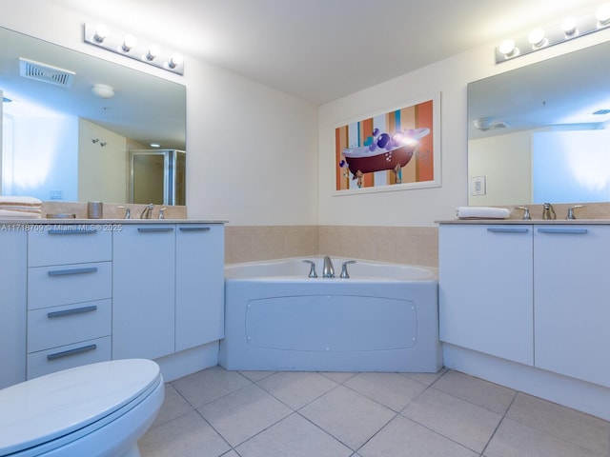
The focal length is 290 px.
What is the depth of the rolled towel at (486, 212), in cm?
178.6
